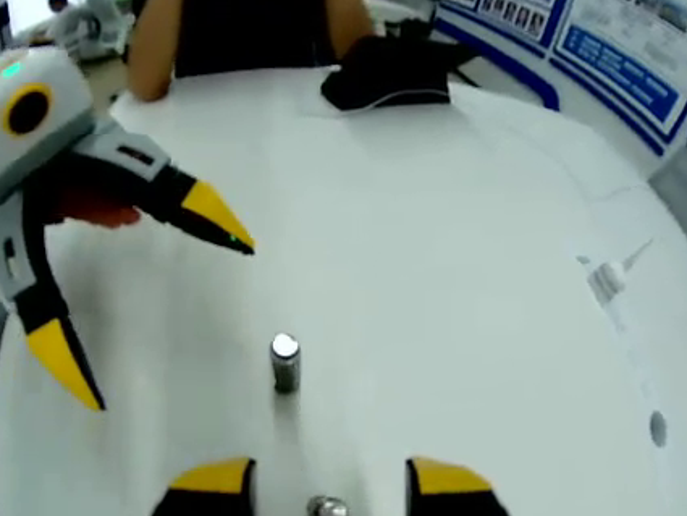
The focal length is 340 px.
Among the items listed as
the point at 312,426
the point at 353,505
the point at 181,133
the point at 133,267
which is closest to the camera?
the point at 353,505

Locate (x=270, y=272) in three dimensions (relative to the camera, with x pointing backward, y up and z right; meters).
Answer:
(-0.254, -0.011, -0.055)

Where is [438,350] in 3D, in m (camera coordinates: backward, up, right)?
(-0.230, -0.064, 0.068)

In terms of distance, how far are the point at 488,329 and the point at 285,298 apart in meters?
0.159

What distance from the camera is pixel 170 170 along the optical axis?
0.546 feet

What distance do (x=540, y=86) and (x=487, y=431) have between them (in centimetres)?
286.0

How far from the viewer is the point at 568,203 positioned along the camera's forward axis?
0.404 meters

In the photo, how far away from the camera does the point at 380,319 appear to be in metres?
0.240

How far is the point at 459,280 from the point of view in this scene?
0.902ft

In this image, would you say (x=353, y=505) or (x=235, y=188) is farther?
(x=235, y=188)

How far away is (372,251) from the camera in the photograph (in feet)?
0.924

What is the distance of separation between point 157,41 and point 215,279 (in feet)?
1.411

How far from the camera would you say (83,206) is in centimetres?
16.2

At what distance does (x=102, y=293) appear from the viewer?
219 millimetres

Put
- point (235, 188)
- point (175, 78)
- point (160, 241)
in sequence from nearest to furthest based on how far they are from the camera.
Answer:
point (160, 241) → point (235, 188) → point (175, 78)

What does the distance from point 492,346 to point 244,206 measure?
24.1 centimetres

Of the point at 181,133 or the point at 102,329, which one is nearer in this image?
the point at 102,329

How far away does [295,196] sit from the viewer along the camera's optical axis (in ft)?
1.032

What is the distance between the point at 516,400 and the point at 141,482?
258 millimetres

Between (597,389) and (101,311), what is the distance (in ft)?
1.367

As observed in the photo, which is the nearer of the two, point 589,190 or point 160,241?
point 160,241

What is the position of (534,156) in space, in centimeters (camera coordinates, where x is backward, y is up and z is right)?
(-47.7, 17.4, 30.8)

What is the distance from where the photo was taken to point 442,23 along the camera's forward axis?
326.9 cm
